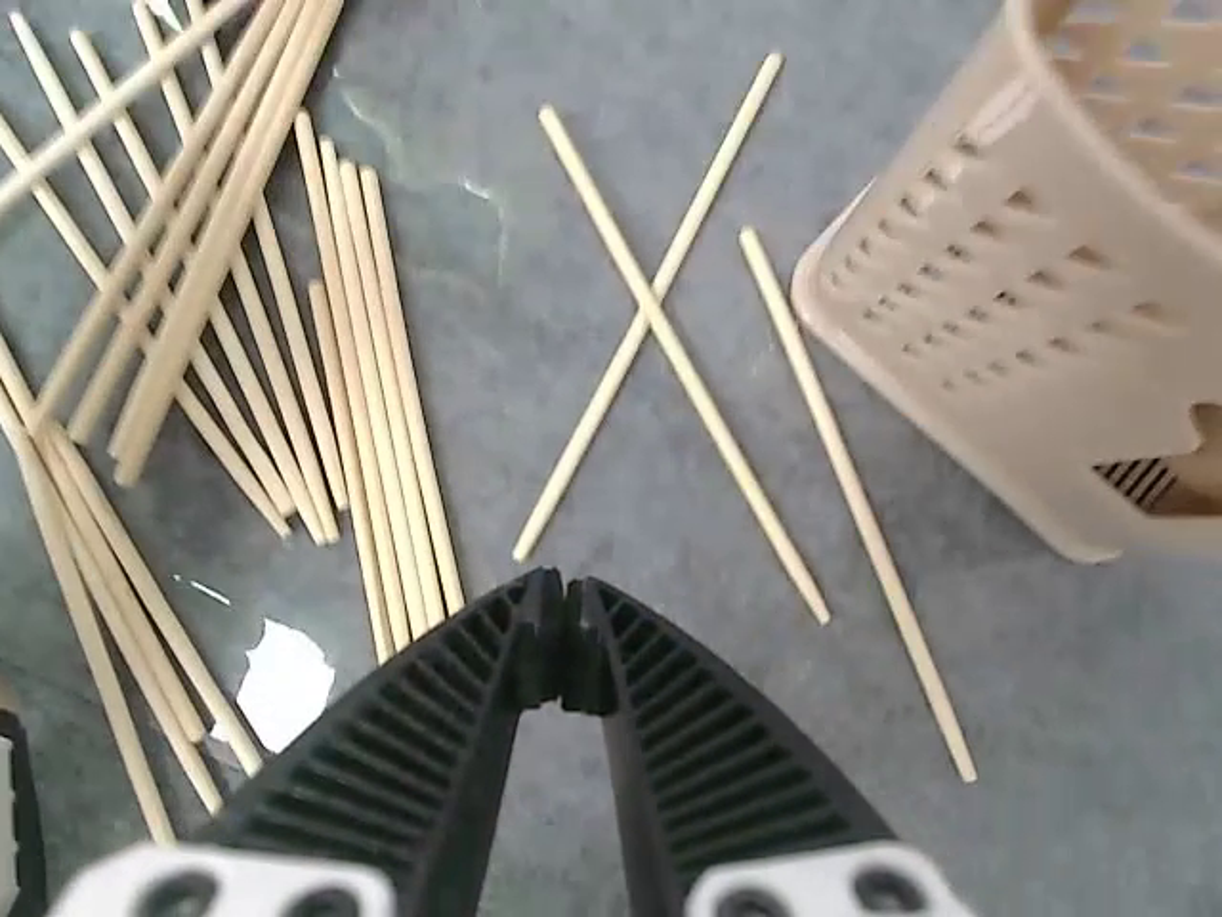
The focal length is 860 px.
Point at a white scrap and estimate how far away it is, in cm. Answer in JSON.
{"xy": [289, 677], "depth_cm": 28.0}
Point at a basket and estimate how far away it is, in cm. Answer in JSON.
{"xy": [1032, 287], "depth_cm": 18.3}
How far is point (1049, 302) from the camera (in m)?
0.18
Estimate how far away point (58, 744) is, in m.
0.28
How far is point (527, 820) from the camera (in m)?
0.28
